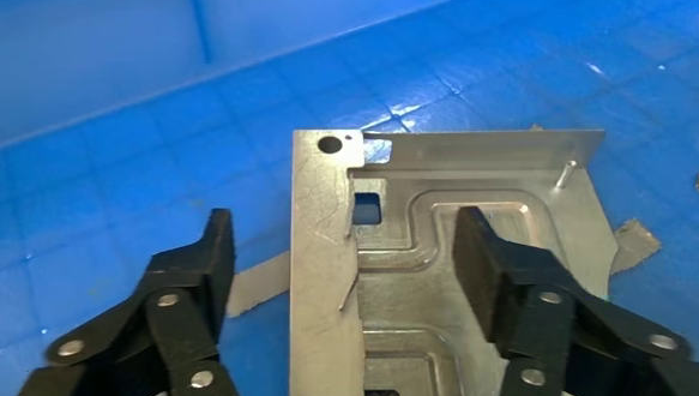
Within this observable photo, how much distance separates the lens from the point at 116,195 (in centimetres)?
20.8

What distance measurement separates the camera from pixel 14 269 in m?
0.18

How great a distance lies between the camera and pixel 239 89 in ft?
0.82

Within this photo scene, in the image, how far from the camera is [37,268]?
0.19 m

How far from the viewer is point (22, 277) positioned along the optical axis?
0.18 metres

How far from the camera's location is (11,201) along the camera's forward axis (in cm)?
20.5
